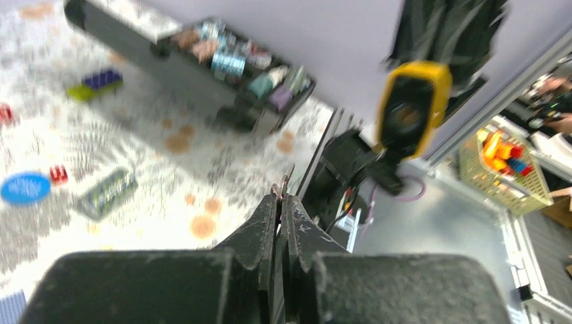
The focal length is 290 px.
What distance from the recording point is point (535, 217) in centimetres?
241.2

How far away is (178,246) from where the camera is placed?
0.413m

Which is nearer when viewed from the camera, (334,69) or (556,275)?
(334,69)

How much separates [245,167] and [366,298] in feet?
1.739

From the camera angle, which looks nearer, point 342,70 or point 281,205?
point 281,205

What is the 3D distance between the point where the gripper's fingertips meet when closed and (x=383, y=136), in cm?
6.8

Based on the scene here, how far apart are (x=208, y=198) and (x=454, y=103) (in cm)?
49.5

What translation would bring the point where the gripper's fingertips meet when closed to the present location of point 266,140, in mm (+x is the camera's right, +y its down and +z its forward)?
(-43, -72, 473)

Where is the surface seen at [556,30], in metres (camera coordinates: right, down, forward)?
(0.518, -0.260, 0.554)

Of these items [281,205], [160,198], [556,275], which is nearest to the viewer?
[281,205]

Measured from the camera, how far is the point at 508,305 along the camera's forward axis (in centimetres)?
56.8

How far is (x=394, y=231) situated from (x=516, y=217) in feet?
1.493

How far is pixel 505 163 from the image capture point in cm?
86.7

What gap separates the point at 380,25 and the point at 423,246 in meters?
0.488

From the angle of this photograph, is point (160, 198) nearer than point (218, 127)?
Yes

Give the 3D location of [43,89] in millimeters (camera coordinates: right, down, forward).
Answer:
(-423, -131, 498)

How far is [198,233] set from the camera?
0.436 metres

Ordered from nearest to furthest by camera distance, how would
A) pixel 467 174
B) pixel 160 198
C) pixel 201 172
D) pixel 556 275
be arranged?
pixel 160 198, pixel 201 172, pixel 467 174, pixel 556 275

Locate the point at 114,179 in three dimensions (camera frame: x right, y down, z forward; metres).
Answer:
(-0.240, 0.020, 0.399)

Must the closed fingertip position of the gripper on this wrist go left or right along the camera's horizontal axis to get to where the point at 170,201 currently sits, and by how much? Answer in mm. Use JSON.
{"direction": "left", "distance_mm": 181}

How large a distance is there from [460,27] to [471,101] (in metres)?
0.576

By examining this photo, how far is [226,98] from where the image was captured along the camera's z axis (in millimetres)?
394

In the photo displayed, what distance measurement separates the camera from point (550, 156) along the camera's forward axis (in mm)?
1044

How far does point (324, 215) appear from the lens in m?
0.532

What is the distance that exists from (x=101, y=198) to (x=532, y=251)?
928mm

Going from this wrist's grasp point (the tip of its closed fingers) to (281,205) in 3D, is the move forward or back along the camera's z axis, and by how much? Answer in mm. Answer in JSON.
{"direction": "back", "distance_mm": 22}

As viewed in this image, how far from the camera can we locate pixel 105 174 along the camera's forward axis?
441 millimetres
